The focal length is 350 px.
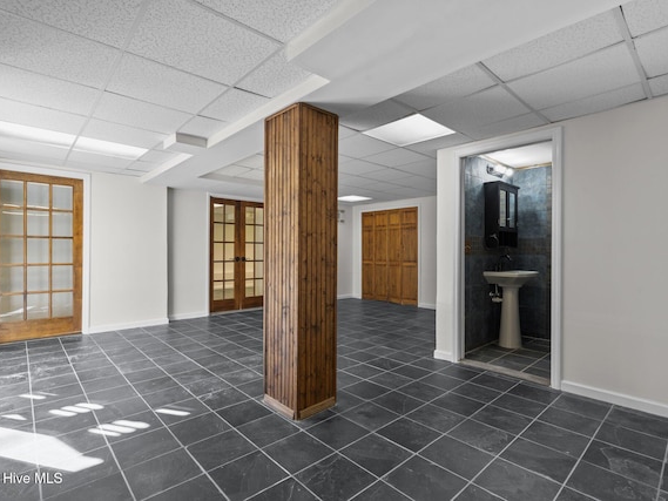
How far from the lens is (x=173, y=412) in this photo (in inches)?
113

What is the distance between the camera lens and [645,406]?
2900 mm

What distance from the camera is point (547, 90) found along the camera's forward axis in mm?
2735

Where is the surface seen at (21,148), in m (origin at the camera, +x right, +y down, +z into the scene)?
(-3.88, -1.27, 4.36)

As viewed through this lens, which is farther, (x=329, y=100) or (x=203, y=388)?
(x=203, y=388)

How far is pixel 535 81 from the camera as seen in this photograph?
259 centimetres

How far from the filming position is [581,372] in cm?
324

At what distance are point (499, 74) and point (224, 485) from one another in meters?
3.15

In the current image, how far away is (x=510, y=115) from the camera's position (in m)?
3.22

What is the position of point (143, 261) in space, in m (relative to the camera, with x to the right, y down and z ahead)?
(-3.33, 0.18, 6.16)

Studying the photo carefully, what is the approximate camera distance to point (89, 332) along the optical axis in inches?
219

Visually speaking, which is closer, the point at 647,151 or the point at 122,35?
the point at 122,35

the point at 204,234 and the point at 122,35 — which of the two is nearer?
the point at 122,35

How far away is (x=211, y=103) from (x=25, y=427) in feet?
9.52

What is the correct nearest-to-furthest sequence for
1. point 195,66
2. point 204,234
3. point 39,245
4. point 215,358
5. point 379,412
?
point 195,66
point 379,412
point 215,358
point 39,245
point 204,234

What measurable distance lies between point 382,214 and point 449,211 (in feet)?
16.7

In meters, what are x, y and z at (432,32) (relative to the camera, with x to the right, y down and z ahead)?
(0.52, -1.16, 1.88)

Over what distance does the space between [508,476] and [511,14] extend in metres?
2.49

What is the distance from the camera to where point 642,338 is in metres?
2.94

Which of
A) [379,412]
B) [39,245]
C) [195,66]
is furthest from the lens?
[39,245]

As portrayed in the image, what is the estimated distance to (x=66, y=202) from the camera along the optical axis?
5451 millimetres

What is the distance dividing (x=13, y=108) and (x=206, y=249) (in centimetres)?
425

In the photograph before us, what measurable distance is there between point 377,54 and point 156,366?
3.87 m
